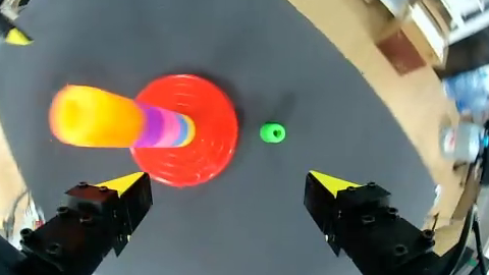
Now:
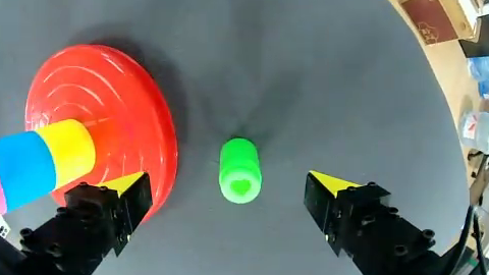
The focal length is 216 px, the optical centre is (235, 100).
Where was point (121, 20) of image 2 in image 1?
[208, 64]
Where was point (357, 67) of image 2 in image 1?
[326, 90]
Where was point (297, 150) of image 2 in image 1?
[300, 131]
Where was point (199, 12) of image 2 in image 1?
[251, 64]
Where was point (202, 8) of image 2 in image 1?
[252, 62]
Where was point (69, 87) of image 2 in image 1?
[180, 96]
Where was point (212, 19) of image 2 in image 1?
[257, 68]
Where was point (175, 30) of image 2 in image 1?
[240, 72]
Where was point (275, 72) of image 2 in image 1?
[287, 93]
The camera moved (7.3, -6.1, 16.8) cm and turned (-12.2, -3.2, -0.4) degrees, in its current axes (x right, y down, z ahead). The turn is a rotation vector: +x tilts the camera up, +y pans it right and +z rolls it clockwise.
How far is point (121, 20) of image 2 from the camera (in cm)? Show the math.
Match in image 1: (208, 64)
Lens distortion: too large to triangulate
Depth ≈ 15.8 cm
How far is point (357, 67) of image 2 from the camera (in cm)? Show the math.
Match in image 1: (326, 90)
Lens distortion: too large to triangulate
Depth ≈ 15.8 cm
